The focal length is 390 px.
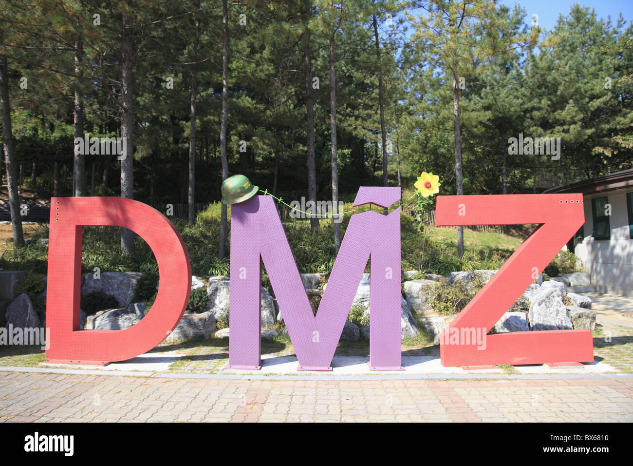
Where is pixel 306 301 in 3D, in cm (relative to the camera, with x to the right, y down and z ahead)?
(-17, 114, 644)

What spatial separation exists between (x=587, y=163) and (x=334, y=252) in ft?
70.1

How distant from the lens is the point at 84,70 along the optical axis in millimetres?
10703

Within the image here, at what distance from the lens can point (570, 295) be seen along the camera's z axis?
9836mm

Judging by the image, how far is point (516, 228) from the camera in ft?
79.8

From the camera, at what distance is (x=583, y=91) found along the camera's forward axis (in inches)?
821

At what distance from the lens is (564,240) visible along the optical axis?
655 centimetres

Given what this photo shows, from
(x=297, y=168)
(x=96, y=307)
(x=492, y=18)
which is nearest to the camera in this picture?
(x=96, y=307)

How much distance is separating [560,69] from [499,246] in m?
11.1

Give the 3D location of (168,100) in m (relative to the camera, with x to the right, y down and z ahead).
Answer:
(-5.41, -4.84, 14.12)

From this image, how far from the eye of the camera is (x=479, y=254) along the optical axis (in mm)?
13781

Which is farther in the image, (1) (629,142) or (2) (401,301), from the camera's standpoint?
(1) (629,142)

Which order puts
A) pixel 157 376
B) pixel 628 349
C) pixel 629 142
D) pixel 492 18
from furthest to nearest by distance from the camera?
1. pixel 629 142
2. pixel 492 18
3. pixel 628 349
4. pixel 157 376

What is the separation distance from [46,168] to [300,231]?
1804 centimetres

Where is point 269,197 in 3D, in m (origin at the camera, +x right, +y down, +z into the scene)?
(-0.82, -0.62, 6.65)

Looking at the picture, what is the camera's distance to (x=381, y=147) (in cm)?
2716

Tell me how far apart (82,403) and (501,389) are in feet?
18.8

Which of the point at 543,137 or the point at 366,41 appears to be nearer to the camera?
the point at 366,41

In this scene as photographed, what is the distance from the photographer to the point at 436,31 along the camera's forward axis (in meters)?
12.3

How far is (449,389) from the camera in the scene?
553 cm

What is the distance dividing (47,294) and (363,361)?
5.69 meters

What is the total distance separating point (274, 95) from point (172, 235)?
10.00m

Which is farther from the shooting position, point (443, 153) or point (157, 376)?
point (443, 153)
